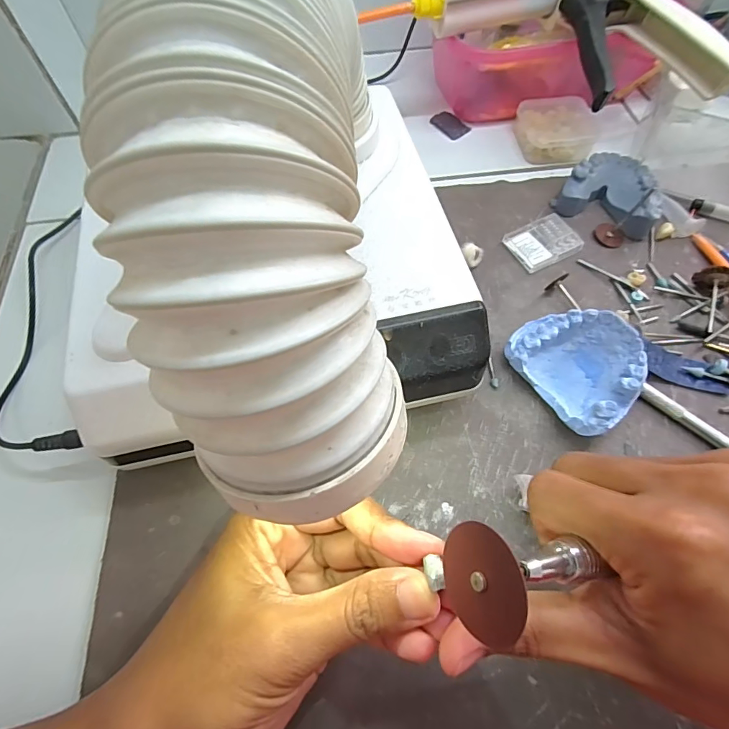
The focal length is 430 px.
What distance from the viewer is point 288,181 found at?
8.2 cm

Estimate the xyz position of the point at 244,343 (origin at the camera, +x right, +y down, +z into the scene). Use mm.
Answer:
(-23, -4, 83)

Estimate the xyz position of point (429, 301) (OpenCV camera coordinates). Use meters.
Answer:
(0.031, -0.030, 0.203)

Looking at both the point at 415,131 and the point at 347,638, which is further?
the point at 415,131

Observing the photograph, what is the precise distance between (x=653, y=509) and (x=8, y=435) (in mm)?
323

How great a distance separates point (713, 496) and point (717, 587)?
0.082ft

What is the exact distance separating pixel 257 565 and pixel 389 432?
8.9 centimetres

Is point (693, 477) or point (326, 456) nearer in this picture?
point (326, 456)

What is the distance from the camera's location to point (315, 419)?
98mm

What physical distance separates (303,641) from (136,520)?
130mm

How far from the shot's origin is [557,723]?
18.3cm

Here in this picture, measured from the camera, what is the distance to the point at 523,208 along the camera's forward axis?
12.65 inches

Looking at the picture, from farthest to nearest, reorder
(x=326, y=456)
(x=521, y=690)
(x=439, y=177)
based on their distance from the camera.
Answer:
(x=439, y=177), (x=521, y=690), (x=326, y=456)

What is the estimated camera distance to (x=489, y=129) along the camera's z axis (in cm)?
36.9

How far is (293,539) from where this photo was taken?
17.3 cm

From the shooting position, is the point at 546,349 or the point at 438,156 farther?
the point at 438,156

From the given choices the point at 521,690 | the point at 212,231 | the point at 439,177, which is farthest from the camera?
the point at 439,177

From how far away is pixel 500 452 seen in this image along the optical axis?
23.7 cm

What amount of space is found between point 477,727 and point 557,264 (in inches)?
10.43

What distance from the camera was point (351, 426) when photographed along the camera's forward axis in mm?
109

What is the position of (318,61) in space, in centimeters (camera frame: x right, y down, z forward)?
(-0.9, -6.2, 8.8)

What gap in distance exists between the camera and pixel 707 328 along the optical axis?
26.6cm

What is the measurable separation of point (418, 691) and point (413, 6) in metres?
0.403
